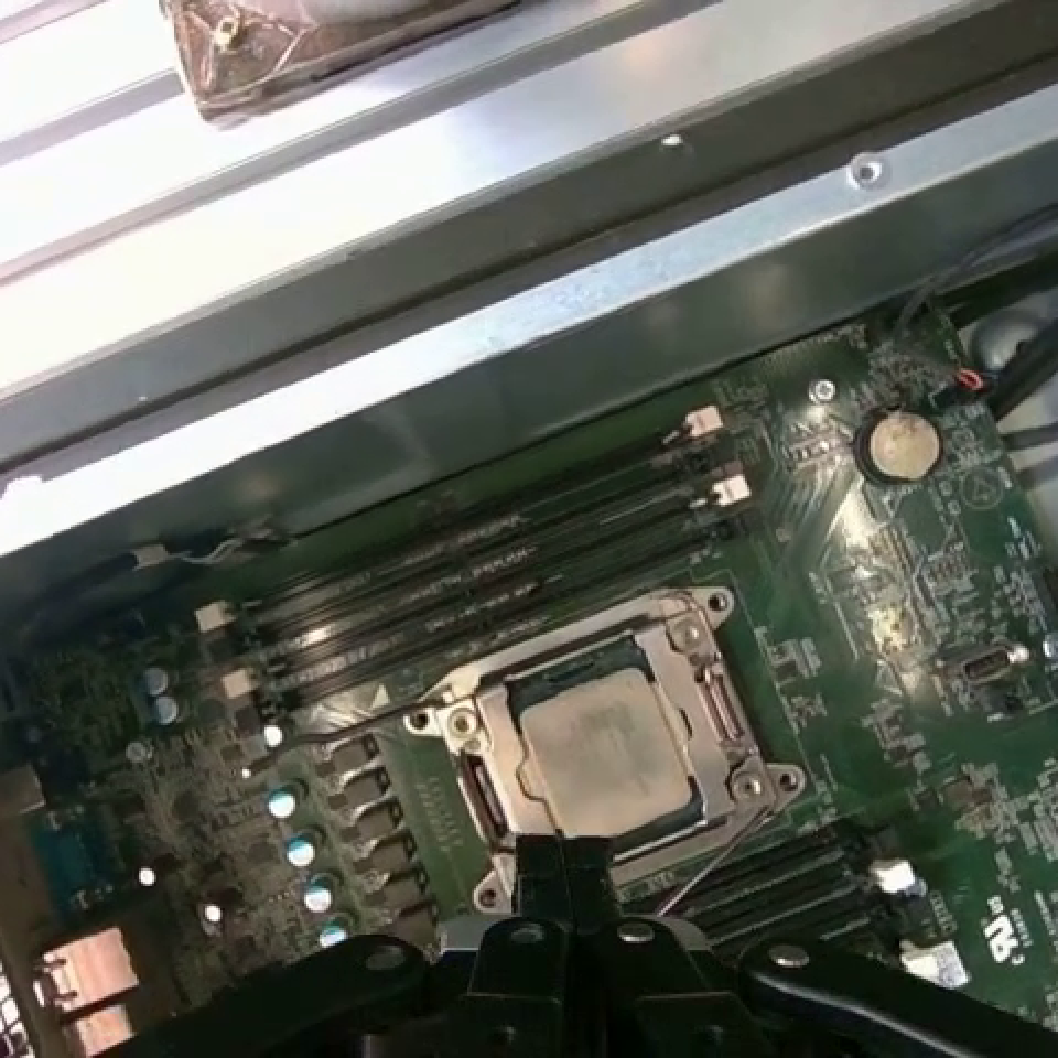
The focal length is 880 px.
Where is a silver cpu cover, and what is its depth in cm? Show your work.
Pixel: (596, 728)
Edges: (469, 804), (740, 698)
Apparent span = sqrt((740 - 469)^2 + (804 - 698)^2) = 291 px
Actual span ≈ 8.3 cm
Distance = focal length * actual span / apparent span = 880 * 8.3 / 291 = 25.1 cm
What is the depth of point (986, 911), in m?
0.25
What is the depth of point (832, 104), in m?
0.11
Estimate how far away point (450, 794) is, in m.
0.26
